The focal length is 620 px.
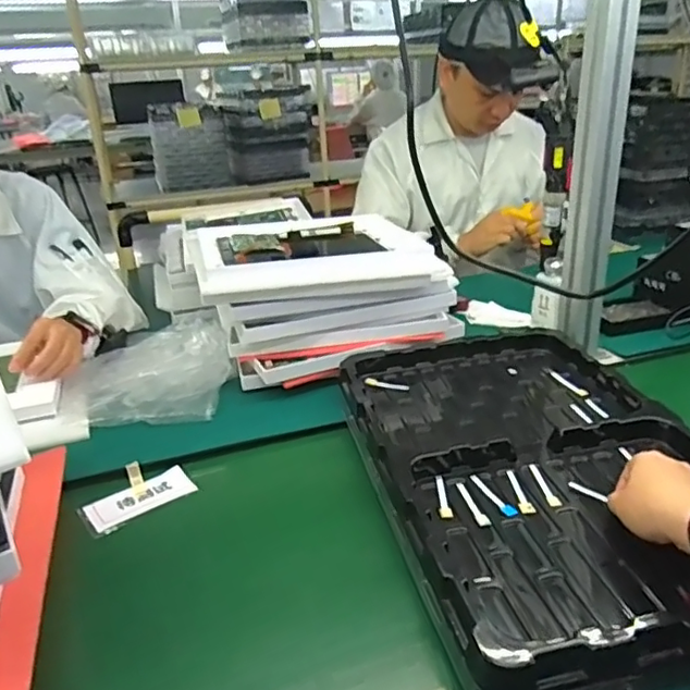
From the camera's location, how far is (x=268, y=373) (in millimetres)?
801

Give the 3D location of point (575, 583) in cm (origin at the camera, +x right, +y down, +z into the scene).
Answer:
(17.3, 18.0, 46.6)

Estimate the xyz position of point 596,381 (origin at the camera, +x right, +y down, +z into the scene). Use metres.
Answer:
(0.299, 0.043, 0.733)

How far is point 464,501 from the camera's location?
0.558 meters

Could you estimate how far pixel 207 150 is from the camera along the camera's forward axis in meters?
2.560

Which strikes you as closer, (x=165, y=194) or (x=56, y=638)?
(x=56, y=638)

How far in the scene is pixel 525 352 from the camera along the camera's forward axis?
0.816 meters

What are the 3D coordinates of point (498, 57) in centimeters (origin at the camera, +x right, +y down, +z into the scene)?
(28.2, -52.8, 113.2)

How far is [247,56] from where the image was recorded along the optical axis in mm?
2541

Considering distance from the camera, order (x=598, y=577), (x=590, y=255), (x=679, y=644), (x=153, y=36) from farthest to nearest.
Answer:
(x=153, y=36)
(x=590, y=255)
(x=598, y=577)
(x=679, y=644)

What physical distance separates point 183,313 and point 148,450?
410 millimetres

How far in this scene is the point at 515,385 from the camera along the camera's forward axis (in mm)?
736

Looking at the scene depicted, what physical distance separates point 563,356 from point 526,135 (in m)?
0.811

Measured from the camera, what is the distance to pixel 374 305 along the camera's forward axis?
82.9 centimetres

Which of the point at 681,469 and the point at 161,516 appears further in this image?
the point at 161,516

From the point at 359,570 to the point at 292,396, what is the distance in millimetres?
286

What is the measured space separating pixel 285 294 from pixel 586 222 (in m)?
0.391

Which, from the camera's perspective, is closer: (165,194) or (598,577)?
(598,577)

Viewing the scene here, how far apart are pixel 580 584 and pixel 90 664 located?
1.279 ft

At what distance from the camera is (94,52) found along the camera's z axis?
7.516ft

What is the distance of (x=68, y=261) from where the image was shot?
1.029 meters

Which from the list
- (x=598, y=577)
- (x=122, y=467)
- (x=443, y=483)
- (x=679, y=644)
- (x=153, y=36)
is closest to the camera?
(x=679, y=644)

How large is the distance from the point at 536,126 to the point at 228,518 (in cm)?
120.2
